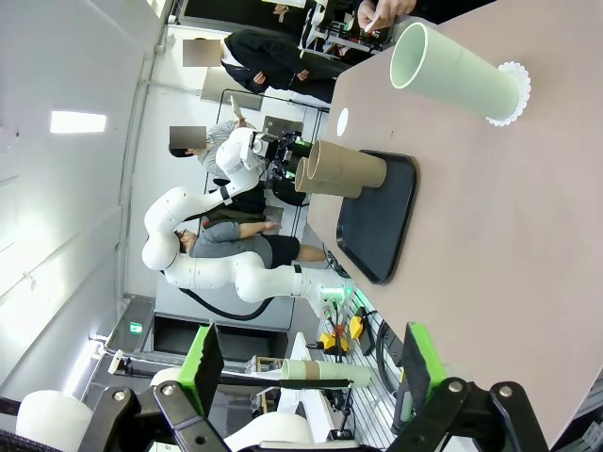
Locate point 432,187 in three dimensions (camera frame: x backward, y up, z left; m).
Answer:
(-0.545, 0.083, -0.217)

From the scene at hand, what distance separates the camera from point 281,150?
3.177ft

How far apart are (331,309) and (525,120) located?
3.060 feet

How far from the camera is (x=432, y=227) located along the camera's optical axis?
1.737ft

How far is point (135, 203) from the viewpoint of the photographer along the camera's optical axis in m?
4.292

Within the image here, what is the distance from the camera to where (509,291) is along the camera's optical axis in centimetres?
35.3

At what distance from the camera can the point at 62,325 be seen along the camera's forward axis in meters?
2.695

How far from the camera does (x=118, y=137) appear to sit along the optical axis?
349.5 cm

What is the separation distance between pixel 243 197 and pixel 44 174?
8.361 feet

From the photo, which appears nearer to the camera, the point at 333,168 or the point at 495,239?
the point at 495,239

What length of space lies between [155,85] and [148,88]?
109 mm

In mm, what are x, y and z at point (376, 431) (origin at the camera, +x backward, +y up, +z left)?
(-823, -537, -200)

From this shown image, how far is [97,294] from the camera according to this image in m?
3.605

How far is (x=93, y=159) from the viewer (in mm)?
2961

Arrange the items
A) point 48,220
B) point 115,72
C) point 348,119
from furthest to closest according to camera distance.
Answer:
1. point 115,72
2. point 48,220
3. point 348,119

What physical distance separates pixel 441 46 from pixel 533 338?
0.333 metres

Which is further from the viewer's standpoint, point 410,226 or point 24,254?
point 24,254

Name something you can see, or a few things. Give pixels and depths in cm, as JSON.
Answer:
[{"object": "small green sign", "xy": [137, 326], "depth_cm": 442.3}]
